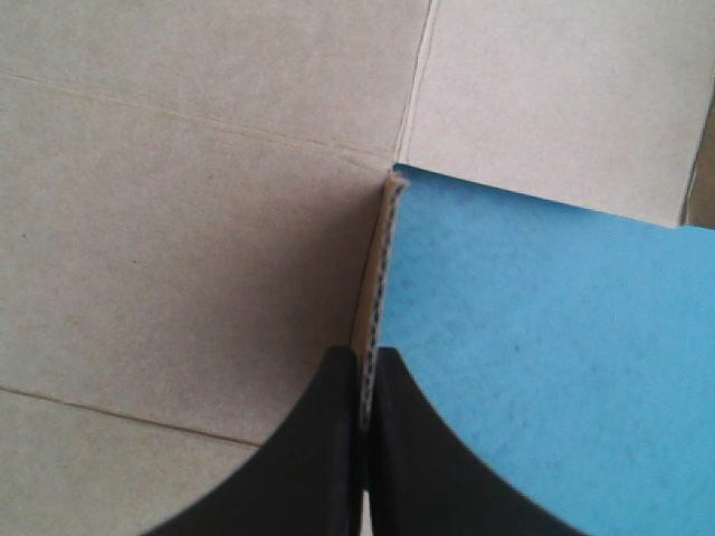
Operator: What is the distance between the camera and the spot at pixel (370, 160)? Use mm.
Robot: 200 mm
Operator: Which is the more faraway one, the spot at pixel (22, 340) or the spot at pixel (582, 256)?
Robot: the spot at pixel (582, 256)
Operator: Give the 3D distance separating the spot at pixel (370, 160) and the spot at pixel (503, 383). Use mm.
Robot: 107 mm
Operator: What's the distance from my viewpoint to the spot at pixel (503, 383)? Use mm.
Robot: 227 mm
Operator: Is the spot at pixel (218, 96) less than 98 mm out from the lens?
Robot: nope
